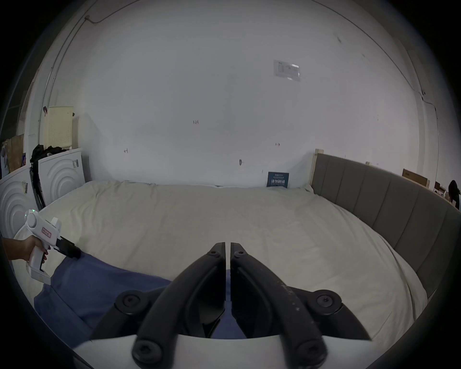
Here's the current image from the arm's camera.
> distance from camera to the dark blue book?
I'd say 40.8 inches.
